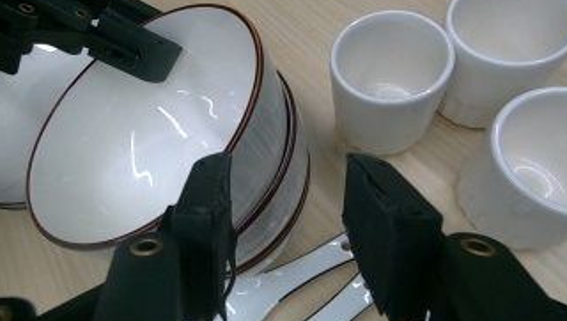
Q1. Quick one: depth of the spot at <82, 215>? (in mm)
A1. 163 mm.

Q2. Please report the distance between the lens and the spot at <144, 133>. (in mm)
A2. 200 mm.

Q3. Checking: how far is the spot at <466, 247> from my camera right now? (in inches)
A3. 2.8 in.

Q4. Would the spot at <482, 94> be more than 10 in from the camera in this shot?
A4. No.

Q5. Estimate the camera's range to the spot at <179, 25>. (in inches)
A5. 7.2 in.

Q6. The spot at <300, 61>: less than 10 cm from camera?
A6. No.

